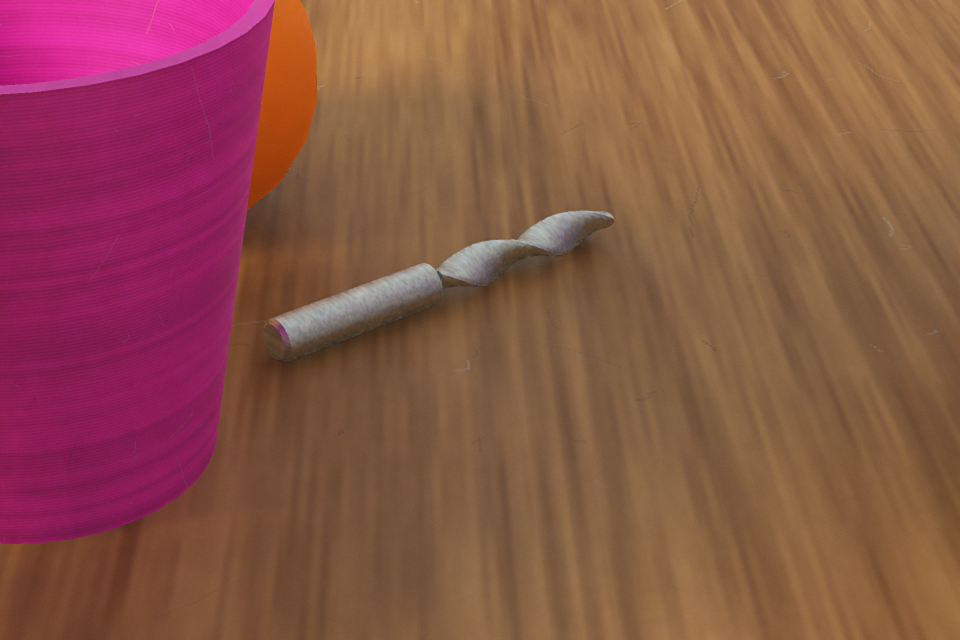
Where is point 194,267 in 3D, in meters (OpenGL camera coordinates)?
(-0.042, 0.008, -0.264)

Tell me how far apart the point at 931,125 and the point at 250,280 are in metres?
0.178

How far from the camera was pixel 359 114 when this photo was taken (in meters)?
0.430

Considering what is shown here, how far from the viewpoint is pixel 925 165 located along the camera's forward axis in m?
0.413

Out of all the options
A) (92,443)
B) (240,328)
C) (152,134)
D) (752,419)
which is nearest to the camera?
(152,134)

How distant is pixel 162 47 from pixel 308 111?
0.063 metres

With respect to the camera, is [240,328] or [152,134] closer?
[152,134]

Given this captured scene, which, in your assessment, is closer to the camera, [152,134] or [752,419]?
[152,134]

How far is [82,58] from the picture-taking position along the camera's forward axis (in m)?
0.304

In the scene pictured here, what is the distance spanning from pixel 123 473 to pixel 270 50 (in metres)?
0.101

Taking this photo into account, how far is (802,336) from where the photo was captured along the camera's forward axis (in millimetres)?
342

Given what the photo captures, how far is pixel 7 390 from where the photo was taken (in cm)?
25.8

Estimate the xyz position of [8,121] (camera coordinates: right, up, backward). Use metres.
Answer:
(-0.061, 0.026, -0.232)

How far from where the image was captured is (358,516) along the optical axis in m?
0.286

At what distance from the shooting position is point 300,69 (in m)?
0.351

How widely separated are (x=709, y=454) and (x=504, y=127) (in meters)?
0.143

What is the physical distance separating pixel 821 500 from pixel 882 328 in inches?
2.45

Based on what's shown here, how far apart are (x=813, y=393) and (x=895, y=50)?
184 millimetres

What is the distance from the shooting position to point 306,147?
16.21 inches

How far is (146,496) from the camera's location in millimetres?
282

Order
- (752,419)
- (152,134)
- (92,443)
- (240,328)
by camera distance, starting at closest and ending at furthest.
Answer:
1. (152,134)
2. (92,443)
3. (752,419)
4. (240,328)

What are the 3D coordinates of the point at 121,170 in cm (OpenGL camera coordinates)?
(-4.9, 2.0, -24.3)
